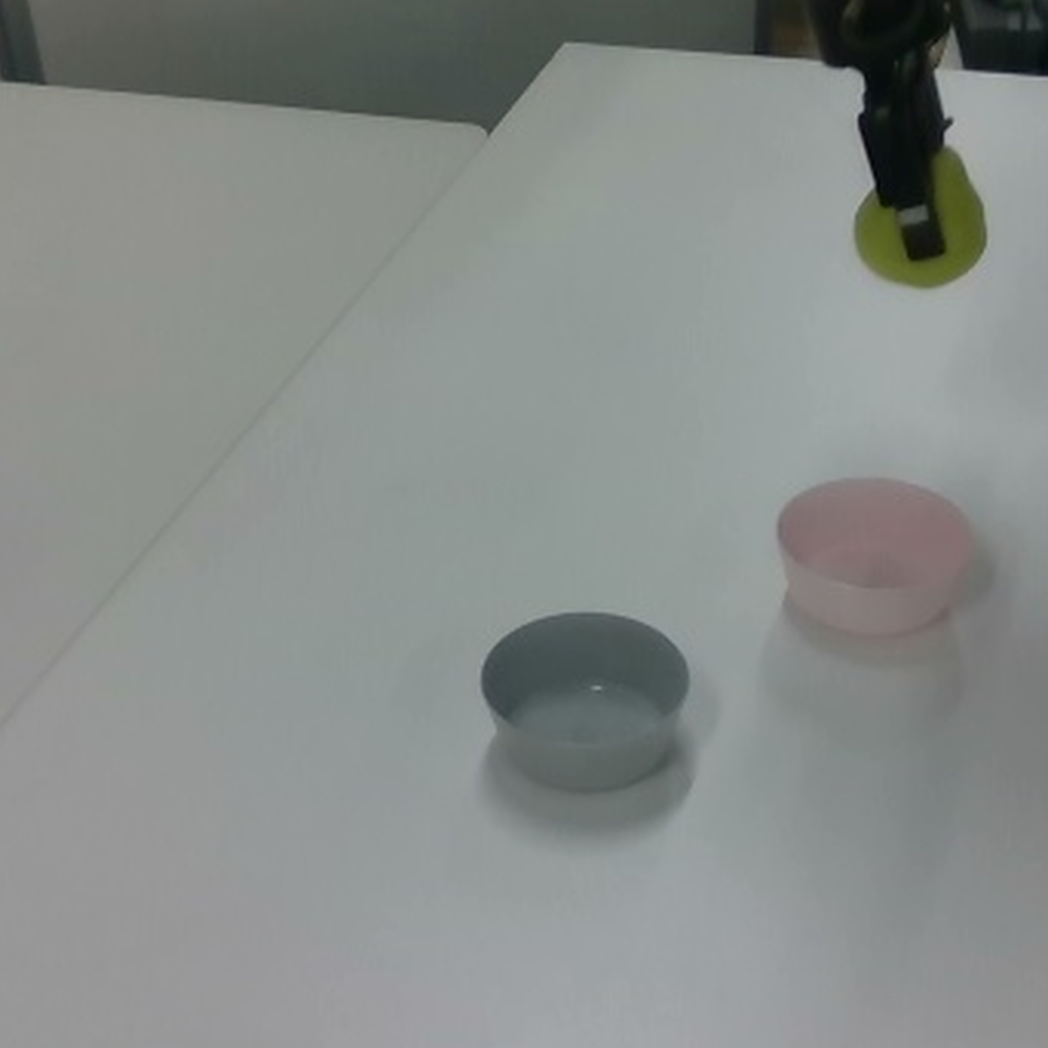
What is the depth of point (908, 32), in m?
1.049
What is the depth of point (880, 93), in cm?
106.8
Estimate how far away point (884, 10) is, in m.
1.042
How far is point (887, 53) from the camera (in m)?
1.054
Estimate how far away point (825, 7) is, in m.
1.057
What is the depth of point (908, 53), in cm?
105.4
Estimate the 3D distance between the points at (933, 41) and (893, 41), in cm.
2.5
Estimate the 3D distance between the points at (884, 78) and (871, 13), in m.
0.037
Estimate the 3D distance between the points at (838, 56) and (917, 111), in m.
0.058
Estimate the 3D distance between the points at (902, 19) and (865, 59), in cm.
2.9
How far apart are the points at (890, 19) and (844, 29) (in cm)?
2.6
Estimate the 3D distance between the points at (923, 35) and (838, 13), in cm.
5.0
